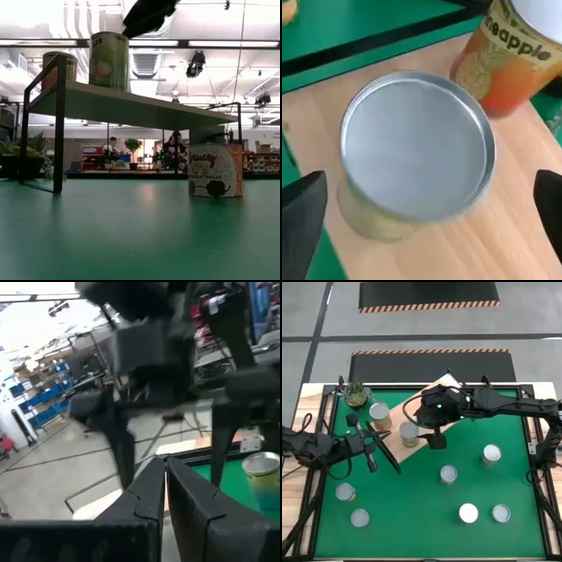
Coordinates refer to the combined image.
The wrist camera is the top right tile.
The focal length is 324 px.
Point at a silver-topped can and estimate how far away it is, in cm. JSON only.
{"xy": [416, 155], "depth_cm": 14.7}
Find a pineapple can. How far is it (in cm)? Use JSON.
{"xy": [540, 26], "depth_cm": 18.3}
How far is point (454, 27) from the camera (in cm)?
49.4
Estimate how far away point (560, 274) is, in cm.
23.1
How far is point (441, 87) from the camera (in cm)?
16.3
